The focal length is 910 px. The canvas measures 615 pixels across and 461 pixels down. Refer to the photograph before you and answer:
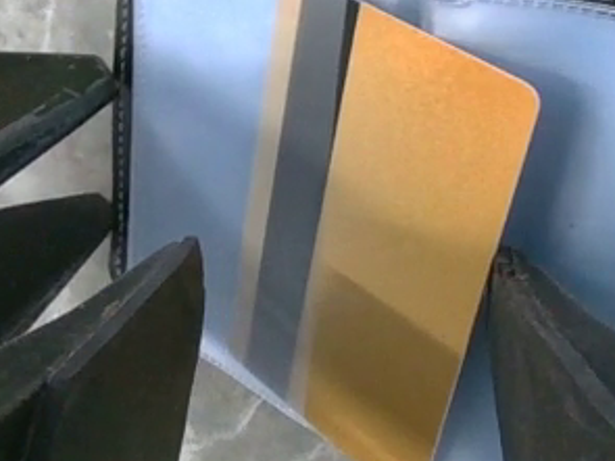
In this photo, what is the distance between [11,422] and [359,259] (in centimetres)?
8.7

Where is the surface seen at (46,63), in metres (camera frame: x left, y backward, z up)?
(0.054, -0.189, 0.035)

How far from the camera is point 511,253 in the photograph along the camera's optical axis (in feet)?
0.449

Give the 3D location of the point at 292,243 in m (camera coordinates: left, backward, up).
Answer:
(0.002, -0.171, -0.002)

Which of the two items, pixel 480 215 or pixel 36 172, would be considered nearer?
pixel 480 215

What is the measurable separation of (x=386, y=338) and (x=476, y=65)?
0.177ft

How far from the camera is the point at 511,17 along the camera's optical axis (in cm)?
13.2

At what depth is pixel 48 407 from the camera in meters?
0.086

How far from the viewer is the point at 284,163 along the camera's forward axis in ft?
0.545

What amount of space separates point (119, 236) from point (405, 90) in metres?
0.101

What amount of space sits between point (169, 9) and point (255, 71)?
0.96 inches

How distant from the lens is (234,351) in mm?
195

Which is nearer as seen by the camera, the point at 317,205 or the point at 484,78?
the point at 484,78

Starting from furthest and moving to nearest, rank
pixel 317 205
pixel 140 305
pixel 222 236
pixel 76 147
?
pixel 76 147, pixel 222 236, pixel 317 205, pixel 140 305

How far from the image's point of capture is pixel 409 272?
6.01 inches

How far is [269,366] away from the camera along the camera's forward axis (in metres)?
0.187

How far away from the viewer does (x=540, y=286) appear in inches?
4.70

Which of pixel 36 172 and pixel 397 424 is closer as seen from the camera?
pixel 397 424

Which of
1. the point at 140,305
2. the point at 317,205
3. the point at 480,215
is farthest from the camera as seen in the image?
the point at 317,205

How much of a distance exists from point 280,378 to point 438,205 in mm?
60

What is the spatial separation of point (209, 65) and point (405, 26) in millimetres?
47

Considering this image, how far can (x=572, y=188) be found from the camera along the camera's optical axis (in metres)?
0.133

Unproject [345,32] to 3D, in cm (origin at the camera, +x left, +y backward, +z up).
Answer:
(-0.6, -14.7, 3.3)
